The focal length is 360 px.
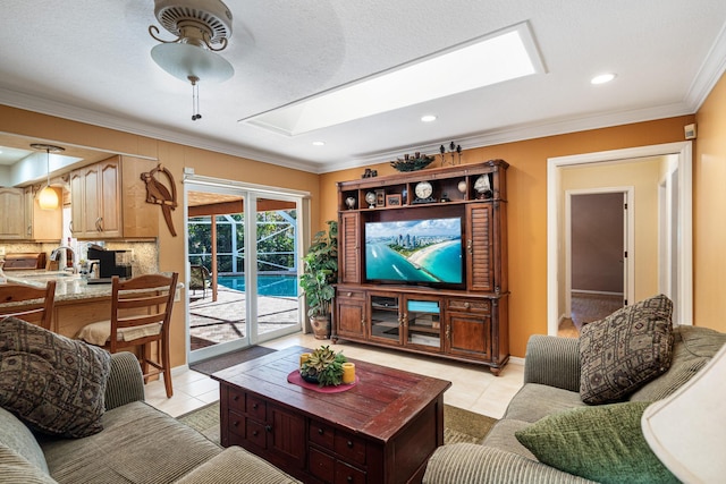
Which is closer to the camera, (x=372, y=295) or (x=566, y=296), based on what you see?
(x=372, y=295)

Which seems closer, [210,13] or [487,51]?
[210,13]

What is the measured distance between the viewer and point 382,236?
14.1 ft

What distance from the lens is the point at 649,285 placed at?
17.7ft

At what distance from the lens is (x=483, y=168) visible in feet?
11.8

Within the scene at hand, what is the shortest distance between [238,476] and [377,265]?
341 centimetres

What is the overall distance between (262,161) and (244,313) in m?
1.97

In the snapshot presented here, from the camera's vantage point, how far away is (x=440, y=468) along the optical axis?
40.0 inches

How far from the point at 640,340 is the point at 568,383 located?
0.61m

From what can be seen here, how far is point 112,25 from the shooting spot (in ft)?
5.92

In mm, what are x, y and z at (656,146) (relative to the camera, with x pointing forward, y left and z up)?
(3031, -2489, 809)

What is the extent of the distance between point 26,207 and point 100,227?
2870mm

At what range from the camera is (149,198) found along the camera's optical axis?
3377 millimetres

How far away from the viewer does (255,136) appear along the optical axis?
147 inches

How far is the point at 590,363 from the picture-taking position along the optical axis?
1.72 metres

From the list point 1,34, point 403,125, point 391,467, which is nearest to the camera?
point 391,467

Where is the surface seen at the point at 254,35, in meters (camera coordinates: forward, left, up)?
(1.92, 0.58, 1.11)

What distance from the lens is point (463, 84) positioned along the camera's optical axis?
2.69 m

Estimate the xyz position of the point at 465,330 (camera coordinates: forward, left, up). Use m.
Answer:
(3.58, -1.03, -0.89)

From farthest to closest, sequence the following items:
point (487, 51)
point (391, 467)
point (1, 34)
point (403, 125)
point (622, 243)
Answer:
point (622, 243)
point (403, 125)
point (487, 51)
point (1, 34)
point (391, 467)

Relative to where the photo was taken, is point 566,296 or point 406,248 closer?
point 406,248

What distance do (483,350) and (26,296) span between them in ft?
11.6

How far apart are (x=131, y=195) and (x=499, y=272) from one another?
3576mm
